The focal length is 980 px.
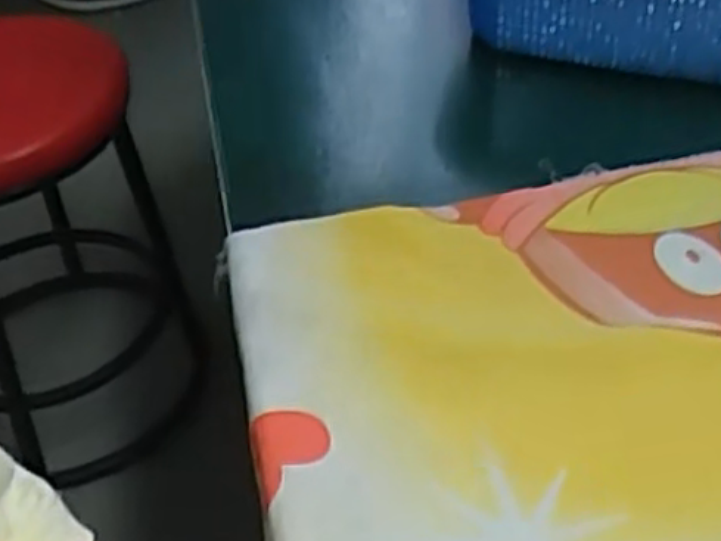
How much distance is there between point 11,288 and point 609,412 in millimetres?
1399

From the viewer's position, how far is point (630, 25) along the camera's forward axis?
19.35 inches

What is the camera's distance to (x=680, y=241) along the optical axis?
0.41 m

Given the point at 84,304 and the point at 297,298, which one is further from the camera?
the point at 84,304

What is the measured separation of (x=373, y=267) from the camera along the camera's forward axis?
40.9cm

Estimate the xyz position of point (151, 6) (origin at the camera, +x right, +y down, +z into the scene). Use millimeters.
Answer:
(-467, -590, 2159)

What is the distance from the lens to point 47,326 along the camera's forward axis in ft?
5.25

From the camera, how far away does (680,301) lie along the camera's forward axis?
1.292 feet

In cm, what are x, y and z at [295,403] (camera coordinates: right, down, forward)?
(-2.3, 4.7, 36.4)

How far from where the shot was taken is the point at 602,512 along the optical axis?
0.32m

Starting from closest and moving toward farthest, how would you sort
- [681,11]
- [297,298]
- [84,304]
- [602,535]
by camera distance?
[602,535] < [297,298] < [681,11] < [84,304]

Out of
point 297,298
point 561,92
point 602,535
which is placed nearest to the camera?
point 602,535

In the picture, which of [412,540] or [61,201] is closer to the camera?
[412,540]

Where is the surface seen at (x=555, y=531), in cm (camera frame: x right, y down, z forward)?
(6.1, 8.0, 31.3)

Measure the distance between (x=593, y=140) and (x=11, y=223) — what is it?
3.693ft

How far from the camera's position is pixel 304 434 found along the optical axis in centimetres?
35.2

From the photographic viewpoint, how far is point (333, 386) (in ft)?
1.20

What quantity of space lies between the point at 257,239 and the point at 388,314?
79 millimetres

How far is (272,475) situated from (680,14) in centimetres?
30.4

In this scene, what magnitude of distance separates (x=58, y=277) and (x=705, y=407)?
1407 millimetres

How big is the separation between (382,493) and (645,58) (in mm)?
292

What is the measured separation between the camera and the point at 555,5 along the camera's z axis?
493 millimetres

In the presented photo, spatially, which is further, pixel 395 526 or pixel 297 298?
pixel 297 298
